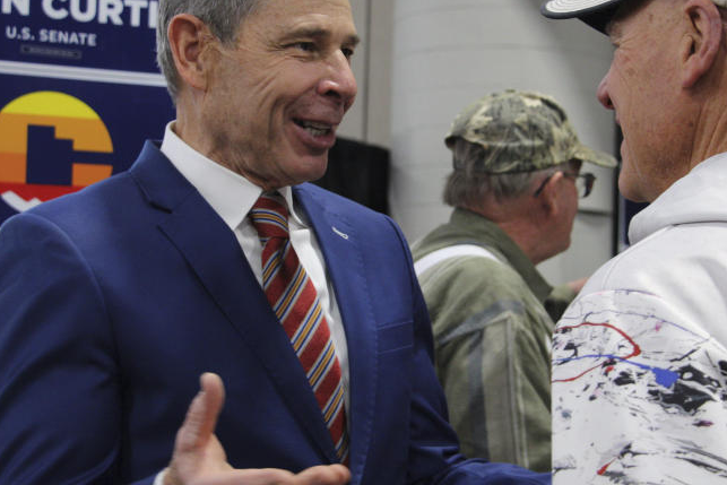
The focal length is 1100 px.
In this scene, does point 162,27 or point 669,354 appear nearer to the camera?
point 669,354

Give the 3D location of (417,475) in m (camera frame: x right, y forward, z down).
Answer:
(0.09, 1.83, 0.38)

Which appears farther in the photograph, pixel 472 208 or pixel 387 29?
pixel 387 29

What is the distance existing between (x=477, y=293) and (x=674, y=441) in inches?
59.4

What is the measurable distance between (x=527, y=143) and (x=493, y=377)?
2.65ft

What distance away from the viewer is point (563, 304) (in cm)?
344

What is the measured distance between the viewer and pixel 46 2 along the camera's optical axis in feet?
9.57

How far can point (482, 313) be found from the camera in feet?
8.23

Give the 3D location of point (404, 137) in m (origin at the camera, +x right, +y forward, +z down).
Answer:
(0.27, 7.26, -0.70)

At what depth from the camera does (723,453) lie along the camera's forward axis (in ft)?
3.34

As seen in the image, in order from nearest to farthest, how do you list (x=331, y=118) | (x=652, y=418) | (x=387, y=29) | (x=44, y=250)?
(x=652, y=418), (x=44, y=250), (x=331, y=118), (x=387, y=29)

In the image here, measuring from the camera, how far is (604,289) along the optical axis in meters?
1.13

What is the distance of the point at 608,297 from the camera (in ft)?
3.64

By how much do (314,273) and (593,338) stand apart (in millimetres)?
733

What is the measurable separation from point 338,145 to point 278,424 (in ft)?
17.3

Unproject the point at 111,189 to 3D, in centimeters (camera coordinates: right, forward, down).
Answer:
(-38, 165, -8)

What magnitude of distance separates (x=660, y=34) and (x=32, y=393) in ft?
2.99

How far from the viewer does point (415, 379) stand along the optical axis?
5.98 feet

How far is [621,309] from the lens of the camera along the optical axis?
1095 mm

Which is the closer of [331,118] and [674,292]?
[674,292]

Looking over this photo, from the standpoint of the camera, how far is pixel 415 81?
23.2ft

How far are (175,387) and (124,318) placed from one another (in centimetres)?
12

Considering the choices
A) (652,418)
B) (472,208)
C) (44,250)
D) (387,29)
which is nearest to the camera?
(652,418)
